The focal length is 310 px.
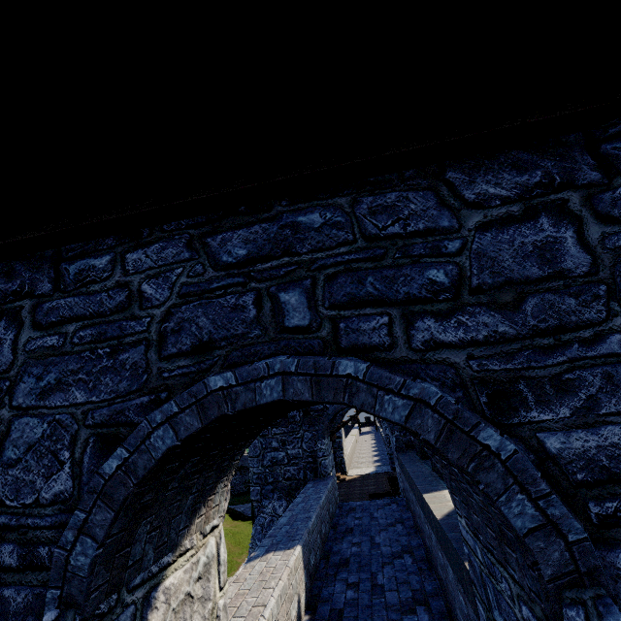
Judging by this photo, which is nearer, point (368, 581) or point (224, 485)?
point (224, 485)

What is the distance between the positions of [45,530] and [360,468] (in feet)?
72.8

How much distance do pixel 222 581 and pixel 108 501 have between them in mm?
2437

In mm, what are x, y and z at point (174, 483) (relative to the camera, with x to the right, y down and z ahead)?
(-1179, 1498, 2686)

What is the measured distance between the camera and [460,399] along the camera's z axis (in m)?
2.03

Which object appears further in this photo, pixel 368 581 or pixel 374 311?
pixel 368 581

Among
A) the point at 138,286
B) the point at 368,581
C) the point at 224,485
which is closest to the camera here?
the point at 138,286

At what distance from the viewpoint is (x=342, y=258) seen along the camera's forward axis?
2.47 metres

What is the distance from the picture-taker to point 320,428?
13.3 metres

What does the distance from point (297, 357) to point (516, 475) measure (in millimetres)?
1483

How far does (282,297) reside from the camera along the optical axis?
2.46 m

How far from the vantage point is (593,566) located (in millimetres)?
1613

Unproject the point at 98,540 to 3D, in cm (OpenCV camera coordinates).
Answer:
(-141, 154, 207)

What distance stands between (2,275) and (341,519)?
11.4 metres

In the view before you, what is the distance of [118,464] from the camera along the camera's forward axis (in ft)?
7.21

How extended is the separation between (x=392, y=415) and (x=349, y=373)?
0.38m

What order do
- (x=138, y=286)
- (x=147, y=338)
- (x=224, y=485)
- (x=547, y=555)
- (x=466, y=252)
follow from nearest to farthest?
1. (x=547, y=555)
2. (x=466, y=252)
3. (x=147, y=338)
4. (x=138, y=286)
5. (x=224, y=485)

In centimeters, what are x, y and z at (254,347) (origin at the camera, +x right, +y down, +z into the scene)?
(-43, 29, 238)

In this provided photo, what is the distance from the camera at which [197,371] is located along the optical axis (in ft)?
7.88

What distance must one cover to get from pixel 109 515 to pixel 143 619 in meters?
1.10

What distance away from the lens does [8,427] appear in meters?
2.55

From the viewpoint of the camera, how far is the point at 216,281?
260 cm

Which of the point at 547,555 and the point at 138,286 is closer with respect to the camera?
the point at 547,555
